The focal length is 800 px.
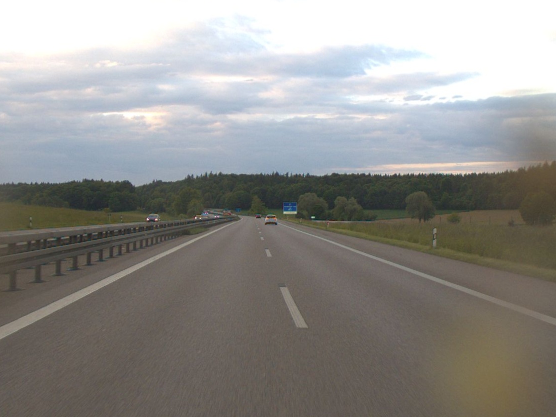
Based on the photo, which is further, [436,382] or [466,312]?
[466,312]

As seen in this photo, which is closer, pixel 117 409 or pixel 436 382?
pixel 117 409

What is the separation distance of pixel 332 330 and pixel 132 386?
13.0 feet

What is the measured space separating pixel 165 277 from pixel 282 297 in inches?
197

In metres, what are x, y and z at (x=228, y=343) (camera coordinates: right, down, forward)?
(-0.58, 1.50, 9.36)

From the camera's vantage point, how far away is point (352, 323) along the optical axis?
11.1 meters

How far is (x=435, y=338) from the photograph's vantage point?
9.98 m

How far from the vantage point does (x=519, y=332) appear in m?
10.6

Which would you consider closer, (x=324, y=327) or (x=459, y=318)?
(x=324, y=327)

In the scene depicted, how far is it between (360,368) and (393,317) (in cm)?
399

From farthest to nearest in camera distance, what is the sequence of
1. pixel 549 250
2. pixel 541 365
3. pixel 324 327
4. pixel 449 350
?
1. pixel 549 250
2. pixel 324 327
3. pixel 449 350
4. pixel 541 365

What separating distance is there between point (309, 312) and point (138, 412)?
253 inches

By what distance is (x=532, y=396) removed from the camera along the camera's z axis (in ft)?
22.4

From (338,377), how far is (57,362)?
2820 mm

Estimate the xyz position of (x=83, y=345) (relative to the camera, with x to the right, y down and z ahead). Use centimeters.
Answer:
(-219, 147, 907)

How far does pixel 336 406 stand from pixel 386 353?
2533 millimetres

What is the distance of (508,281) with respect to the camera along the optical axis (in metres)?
19.2

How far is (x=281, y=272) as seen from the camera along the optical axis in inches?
817

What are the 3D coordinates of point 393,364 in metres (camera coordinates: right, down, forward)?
(1.19, 1.53, 8.26)

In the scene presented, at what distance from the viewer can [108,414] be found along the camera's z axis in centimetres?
601

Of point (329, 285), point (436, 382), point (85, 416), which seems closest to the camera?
point (85, 416)

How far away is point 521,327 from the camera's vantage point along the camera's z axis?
438 inches

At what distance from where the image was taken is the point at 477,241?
35.2 m
